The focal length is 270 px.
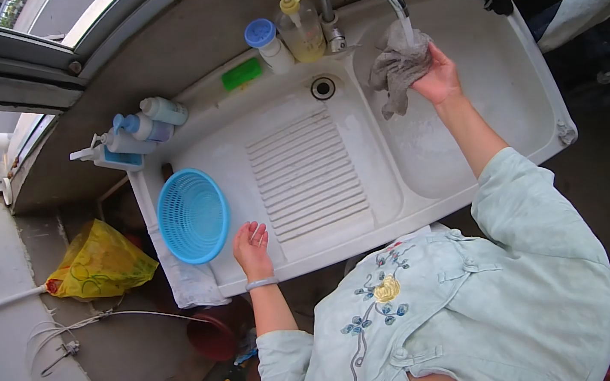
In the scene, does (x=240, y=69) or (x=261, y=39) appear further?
(x=240, y=69)

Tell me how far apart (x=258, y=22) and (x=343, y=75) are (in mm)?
291

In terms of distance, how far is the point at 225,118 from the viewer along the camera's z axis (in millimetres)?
683

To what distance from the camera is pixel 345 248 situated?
0.607 metres

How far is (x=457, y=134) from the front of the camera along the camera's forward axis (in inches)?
14.88

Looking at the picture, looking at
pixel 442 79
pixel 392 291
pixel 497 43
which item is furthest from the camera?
pixel 497 43

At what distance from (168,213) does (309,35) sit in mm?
618

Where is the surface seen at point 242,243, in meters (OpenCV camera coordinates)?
(-0.126, 0.107, 0.522)

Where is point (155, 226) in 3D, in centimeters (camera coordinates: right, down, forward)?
(-45.7, 11.3, 71.4)

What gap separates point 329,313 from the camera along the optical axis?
32.4cm

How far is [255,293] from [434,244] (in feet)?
1.091

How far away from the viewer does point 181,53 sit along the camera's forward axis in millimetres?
482

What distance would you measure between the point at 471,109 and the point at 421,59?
13.0 centimetres

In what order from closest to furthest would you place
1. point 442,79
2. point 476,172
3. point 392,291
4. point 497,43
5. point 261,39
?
point 392,291 → point 476,172 → point 442,79 → point 261,39 → point 497,43

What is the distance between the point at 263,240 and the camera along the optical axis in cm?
59.9

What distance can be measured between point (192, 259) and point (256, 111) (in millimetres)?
453

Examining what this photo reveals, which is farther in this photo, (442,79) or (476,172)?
(442,79)

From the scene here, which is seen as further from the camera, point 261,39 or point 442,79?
point 261,39

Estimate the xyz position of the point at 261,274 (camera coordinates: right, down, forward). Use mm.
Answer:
(-85, 162, 493)

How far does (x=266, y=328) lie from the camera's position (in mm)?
436

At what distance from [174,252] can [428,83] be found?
0.761 m

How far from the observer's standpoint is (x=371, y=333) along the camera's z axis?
25.5cm

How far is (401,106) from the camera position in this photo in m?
0.517
